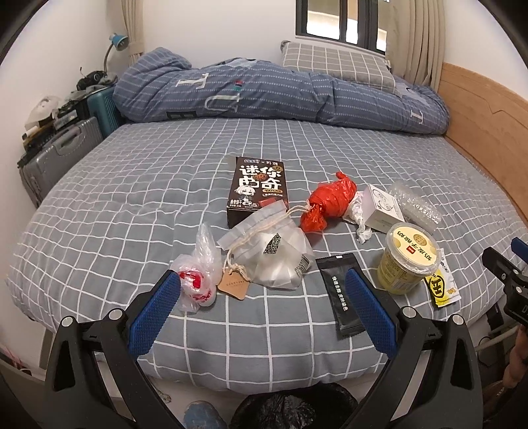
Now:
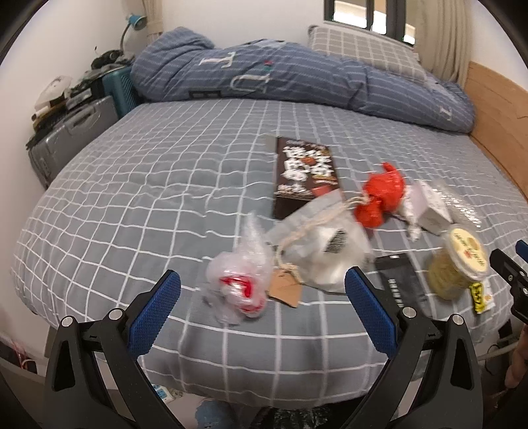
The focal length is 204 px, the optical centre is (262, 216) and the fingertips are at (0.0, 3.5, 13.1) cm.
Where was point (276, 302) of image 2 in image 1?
[225, 295]
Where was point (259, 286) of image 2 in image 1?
[207, 280]
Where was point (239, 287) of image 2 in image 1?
[190, 280]
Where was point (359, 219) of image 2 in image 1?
[302, 224]
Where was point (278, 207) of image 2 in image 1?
[232, 218]
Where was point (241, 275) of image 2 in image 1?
[191, 270]
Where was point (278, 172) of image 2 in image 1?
[233, 189]
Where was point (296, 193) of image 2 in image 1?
[245, 205]
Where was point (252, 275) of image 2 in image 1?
[201, 271]
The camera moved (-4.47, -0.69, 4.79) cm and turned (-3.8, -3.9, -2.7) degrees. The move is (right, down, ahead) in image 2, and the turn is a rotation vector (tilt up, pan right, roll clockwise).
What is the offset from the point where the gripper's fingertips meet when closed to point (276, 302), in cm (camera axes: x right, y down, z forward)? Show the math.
Match in image 1: (225, 295)
Lens distortion: too large to triangulate
Depth by eye ~ 18.7 cm
Right of the camera ~ 1.4 cm
Down from the camera ~ 8.4 cm
Offset = (right, down, depth) - fingertips = (1.4, 8.4, 18.7) - (0.0, 3.5, 13.1) = (1.4, 4.9, 5.6) cm
Between the fingers? no
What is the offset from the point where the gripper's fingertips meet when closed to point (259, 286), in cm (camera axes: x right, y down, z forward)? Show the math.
Match in image 1: (207, 280)
Lens distortion: too large to triangulate
Depth by eye ~ 16.6 cm
Right of the camera ~ -0.2 cm
Down from the camera ~ 5.9 cm
Offset = (right, down, depth) - fingertips = (-0.2, 5.9, 16.6) - (0.0, 3.5, 13.1) = (-0.2, 2.4, 3.5) cm
Between the fingers? no
